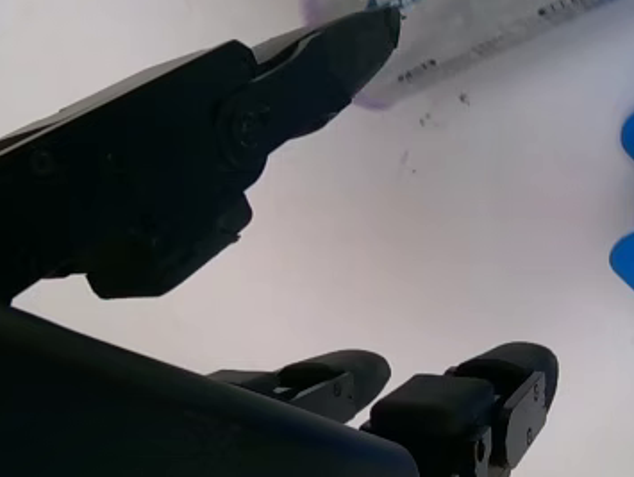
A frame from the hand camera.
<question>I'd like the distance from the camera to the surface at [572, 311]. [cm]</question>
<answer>33.8</answer>
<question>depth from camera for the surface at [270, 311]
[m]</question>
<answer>0.416</answer>
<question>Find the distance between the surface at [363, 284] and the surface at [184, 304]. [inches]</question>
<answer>4.9</answer>
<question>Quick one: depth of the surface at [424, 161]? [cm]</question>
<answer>30.7</answer>
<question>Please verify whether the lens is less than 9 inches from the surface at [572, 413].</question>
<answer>Nope.</answer>
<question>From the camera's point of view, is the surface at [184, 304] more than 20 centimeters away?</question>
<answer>Yep.</answer>
